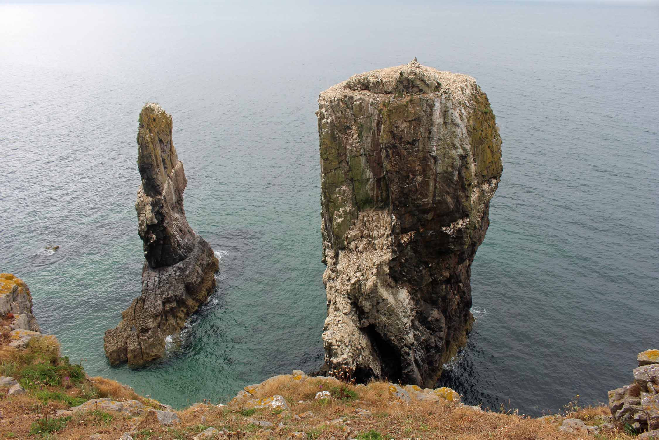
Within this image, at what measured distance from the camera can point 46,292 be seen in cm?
5075

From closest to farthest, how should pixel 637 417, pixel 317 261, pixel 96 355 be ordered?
pixel 637 417, pixel 96 355, pixel 317 261

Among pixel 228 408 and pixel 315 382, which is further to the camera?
pixel 315 382

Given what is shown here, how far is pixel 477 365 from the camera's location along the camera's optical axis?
40250 millimetres

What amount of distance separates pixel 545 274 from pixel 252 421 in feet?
126

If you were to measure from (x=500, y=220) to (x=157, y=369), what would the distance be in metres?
42.4

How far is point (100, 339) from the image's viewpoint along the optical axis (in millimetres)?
44719

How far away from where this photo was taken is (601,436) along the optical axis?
20.1 m

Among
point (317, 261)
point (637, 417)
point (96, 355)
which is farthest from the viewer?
point (317, 261)

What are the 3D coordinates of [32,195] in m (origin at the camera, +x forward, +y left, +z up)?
(70.81, 43.12, 3.51)

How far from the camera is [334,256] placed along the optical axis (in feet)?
131

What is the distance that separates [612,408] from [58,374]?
26.1 m

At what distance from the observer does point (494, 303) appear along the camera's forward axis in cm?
4700

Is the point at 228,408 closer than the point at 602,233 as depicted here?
Yes

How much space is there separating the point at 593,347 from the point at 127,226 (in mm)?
54401

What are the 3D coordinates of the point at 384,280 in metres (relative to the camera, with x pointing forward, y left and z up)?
(35.69, -4.00, -4.41)

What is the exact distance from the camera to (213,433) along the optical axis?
774 inches

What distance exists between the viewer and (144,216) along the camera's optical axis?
4697 centimetres

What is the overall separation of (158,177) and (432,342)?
29.5 meters

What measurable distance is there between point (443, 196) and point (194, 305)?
91.2ft

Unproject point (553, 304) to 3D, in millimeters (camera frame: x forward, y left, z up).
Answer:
(45938, -21092, -7915)

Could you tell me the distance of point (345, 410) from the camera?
24031 millimetres

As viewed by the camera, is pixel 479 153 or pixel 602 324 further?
pixel 602 324
